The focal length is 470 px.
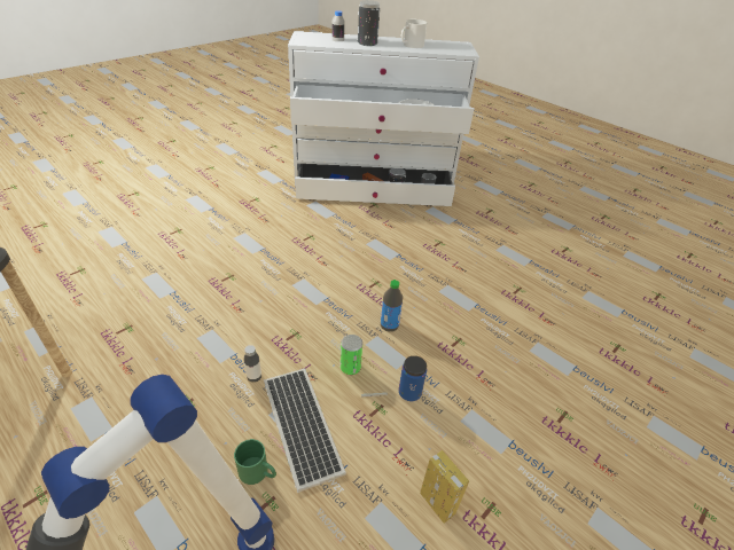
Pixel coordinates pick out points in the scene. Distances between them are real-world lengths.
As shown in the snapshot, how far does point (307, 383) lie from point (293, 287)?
1.486ft

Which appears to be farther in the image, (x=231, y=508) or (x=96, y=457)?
(x=231, y=508)

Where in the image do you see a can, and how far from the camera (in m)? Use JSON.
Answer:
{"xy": [351, 354], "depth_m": 1.398}

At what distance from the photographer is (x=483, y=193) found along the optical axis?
2.360m

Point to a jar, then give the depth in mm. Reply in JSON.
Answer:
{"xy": [412, 378], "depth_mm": 1330}

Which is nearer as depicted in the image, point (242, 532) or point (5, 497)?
point (242, 532)

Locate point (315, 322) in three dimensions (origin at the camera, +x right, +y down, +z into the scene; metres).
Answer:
(-0.176, 0.164, 1.627)

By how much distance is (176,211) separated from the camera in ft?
6.842

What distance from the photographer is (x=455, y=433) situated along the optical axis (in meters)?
1.334

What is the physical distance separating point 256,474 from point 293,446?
0.410 feet

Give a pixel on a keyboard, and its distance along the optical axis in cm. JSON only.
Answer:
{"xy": [303, 430], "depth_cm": 129.7}

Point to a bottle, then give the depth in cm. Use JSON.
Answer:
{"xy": [391, 307], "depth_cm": 153.8}

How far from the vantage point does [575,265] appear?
6.416ft

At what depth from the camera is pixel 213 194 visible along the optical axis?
2209 millimetres

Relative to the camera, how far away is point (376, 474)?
4.037 feet

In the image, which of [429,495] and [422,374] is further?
[422,374]

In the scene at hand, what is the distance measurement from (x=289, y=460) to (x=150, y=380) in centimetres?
69.3

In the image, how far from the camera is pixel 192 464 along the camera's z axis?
2.382 feet

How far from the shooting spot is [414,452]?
128.5cm

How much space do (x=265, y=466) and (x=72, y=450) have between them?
2.012ft

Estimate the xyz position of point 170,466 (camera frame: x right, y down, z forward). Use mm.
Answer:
(-506, 494, 1215)
